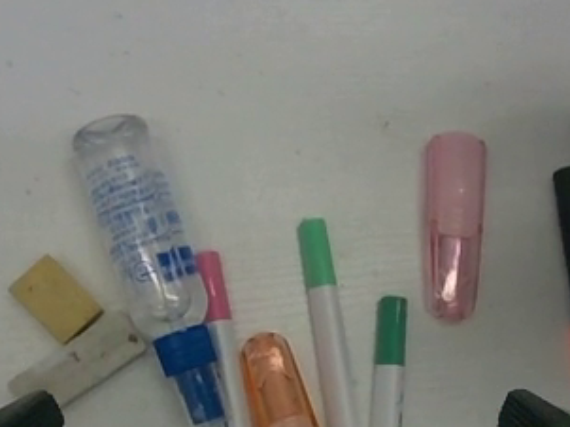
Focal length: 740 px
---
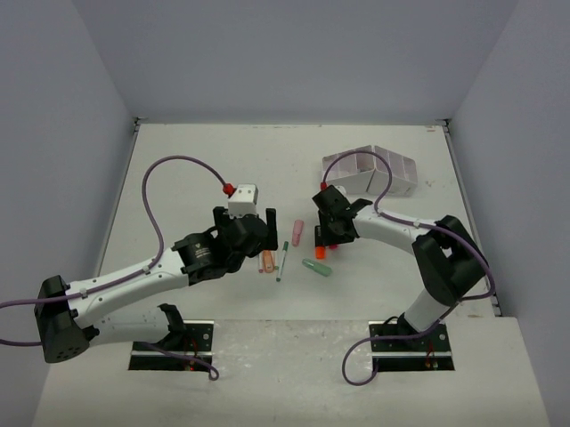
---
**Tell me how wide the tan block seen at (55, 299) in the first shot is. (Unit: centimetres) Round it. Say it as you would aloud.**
two centimetres

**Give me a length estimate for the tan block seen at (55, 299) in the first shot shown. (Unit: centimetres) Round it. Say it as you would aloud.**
three centimetres

